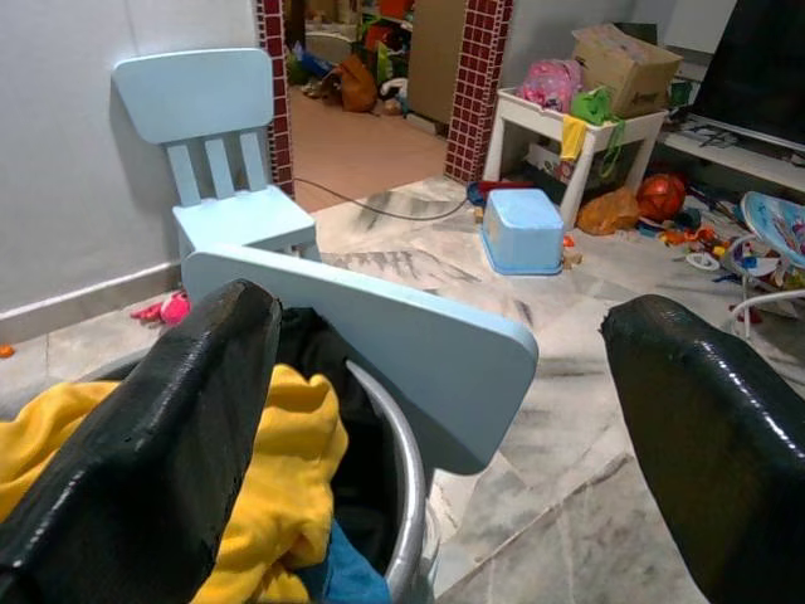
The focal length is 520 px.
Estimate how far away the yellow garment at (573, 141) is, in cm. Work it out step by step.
Actual size ≈ 13.7 cm
Edges: (572, 159), (575, 117)
Size in the image = √((575 − 572)² + (159 − 117)²) = 42 px
Depth = focal length × actual size / size in the image = 520 × 13.7 / 42 = 169.6 cm
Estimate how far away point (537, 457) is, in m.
1.098
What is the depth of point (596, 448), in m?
1.127
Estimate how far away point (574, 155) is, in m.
1.733
